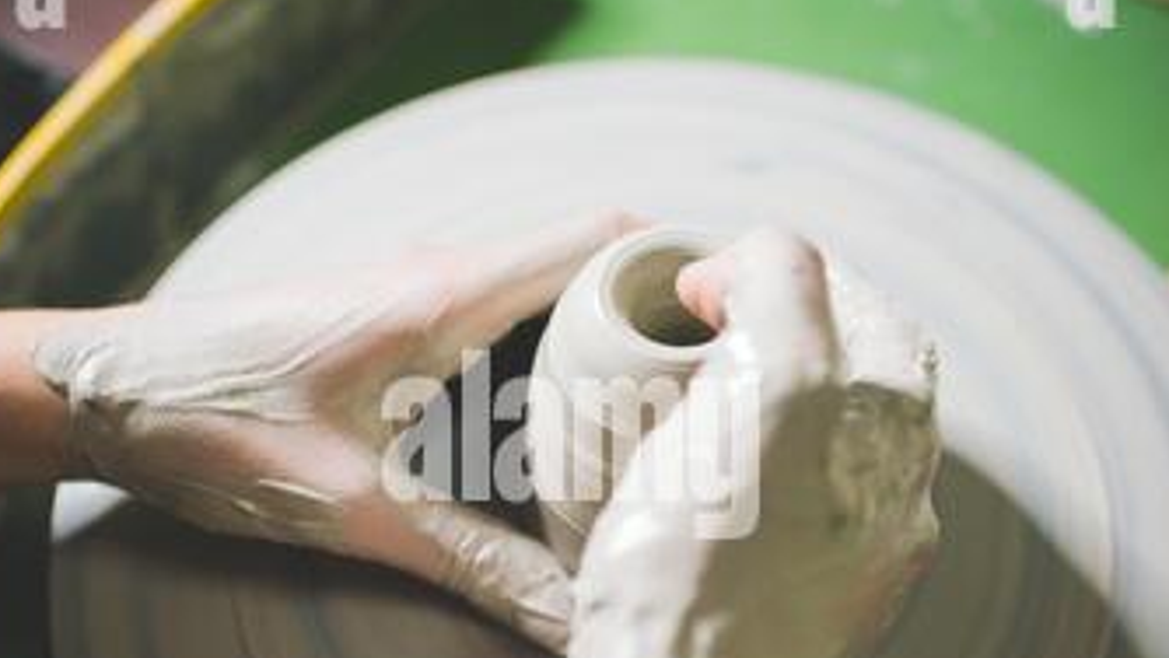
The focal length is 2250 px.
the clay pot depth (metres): 0.527
